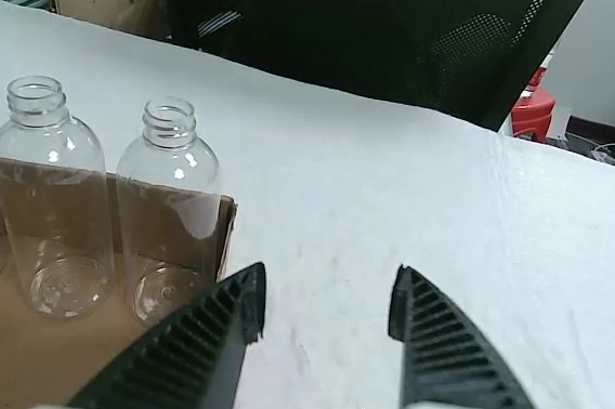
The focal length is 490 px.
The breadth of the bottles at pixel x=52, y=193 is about 4.1 centimetres.
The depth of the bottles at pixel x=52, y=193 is 19.5 centimetres.
